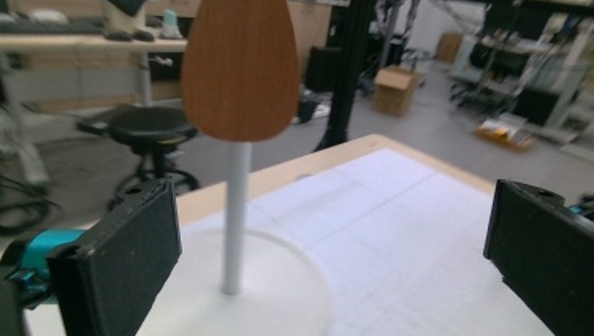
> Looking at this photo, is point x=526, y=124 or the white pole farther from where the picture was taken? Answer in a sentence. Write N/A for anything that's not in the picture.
Point x=526, y=124 lies farther out.
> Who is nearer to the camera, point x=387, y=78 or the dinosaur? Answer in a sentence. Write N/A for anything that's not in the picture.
N/A
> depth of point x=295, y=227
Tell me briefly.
Close to 19.1 in.
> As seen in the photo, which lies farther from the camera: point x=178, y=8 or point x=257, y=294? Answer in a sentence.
It's point x=178, y=8.
